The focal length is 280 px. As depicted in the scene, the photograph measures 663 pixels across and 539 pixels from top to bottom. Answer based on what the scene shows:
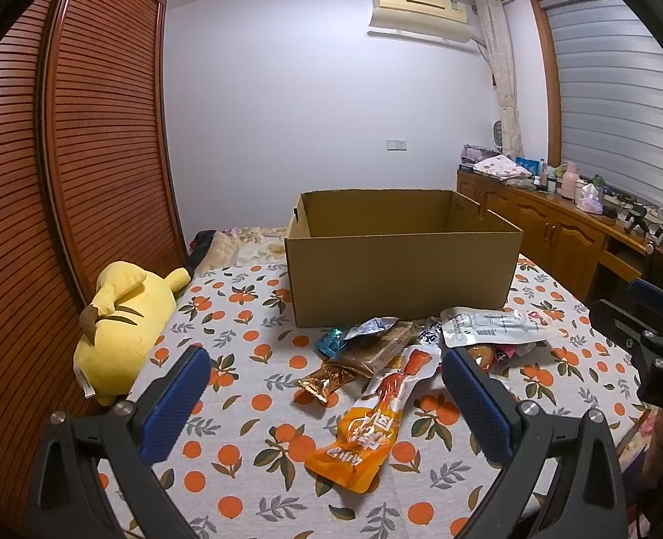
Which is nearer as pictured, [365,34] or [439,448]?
[439,448]

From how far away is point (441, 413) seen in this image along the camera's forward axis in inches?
8.71

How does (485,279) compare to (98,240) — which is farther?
(98,240)

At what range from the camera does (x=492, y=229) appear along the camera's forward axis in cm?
37.2

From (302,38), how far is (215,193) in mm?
1448

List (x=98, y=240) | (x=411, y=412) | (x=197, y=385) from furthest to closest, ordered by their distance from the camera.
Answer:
1. (x=98, y=240)
2. (x=411, y=412)
3. (x=197, y=385)

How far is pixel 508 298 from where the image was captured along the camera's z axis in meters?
0.376

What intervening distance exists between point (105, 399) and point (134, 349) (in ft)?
0.450

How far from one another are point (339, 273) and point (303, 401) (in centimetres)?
14.3

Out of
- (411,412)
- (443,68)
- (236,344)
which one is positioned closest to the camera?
(411,412)

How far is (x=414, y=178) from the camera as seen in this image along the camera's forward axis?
7.179 ft

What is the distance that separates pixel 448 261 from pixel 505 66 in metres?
2.297

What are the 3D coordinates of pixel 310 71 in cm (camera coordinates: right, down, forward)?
(-14.9, -149.9, 171.3)

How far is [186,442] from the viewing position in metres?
0.193

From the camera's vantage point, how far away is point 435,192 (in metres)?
0.499

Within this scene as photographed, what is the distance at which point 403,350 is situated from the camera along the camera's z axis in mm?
284

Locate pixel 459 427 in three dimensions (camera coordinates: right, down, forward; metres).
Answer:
(0.118, 0.144, 0.204)

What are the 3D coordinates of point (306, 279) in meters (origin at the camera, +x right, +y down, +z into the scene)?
(-0.028, 0.012, 0.313)

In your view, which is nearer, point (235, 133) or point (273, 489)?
point (273, 489)

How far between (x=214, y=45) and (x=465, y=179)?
2.362 m

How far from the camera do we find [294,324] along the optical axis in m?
0.356

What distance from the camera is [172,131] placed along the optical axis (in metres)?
1.779

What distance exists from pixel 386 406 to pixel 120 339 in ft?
1.530
